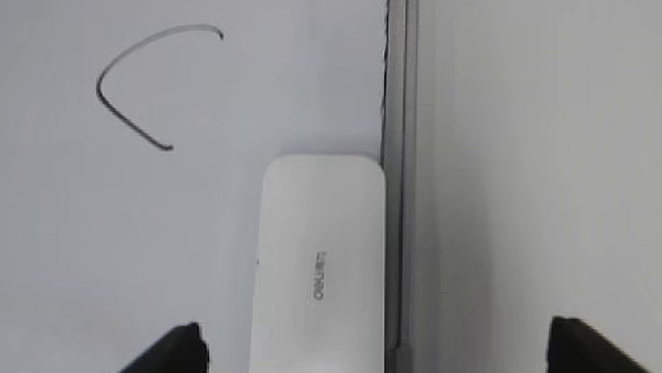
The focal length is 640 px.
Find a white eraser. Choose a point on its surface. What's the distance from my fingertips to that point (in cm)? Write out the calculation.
Where the fingertips would meet: pixel (374, 364), depth ≈ 12.1 cm
White eraser: pixel (317, 309), depth ≈ 30.5 cm
Ahead = object depth − fingertip depth = 30.5 − 12.1 = 18.4 cm
Right of the fingertips ≈ -2.9 cm
Down from the fingertips ≈ 1.2 cm
Straight-line distance = √(ahead² + right² + down²) = √(18.4² + (-2.9)² + 1.2²) = 18.7 cm
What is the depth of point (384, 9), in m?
0.39
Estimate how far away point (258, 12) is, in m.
0.39
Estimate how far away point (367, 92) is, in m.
0.38
